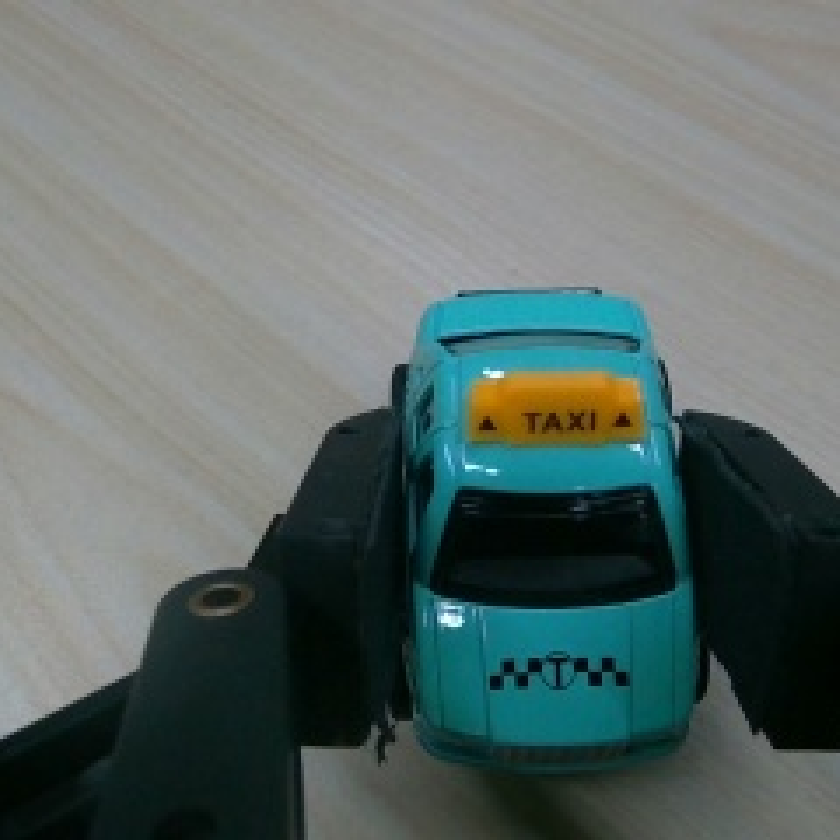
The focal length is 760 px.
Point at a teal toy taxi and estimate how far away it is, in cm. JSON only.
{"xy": [551, 652], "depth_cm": 7.4}
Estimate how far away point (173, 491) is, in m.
0.127
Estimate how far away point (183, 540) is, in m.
0.123
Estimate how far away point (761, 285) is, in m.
0.149
